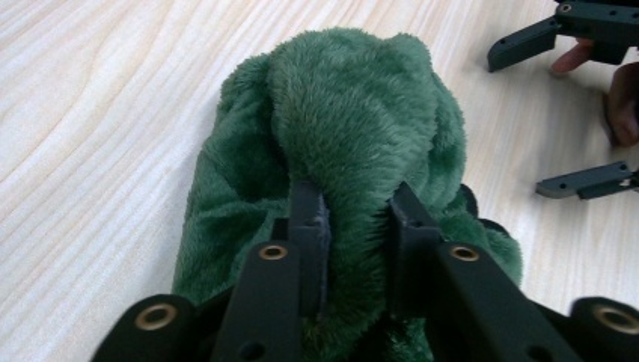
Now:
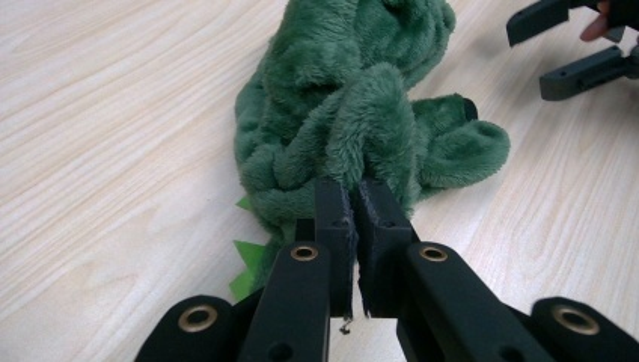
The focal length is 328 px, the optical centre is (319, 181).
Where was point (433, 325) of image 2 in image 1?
on the gripper
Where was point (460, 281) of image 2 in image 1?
on the gripper
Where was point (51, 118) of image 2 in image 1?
out of view
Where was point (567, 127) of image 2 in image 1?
[577, 206]
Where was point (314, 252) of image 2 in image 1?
on the gripper
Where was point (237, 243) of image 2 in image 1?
out of view
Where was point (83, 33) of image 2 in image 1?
out of view
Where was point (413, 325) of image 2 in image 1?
on the gripper
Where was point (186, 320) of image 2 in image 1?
on the gripper
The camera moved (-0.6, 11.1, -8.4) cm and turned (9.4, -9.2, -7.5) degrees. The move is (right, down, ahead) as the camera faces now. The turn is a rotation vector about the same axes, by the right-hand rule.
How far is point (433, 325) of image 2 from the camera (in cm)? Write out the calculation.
Same point in image 1: it moves with the camera, so can't triangulate
Estimated depth ≈ 5.9 cm
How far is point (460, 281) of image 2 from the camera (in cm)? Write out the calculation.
Same point in image 1: it moves with the camera, so can't triangulate
Estimated depth ≈ 6.4 cm
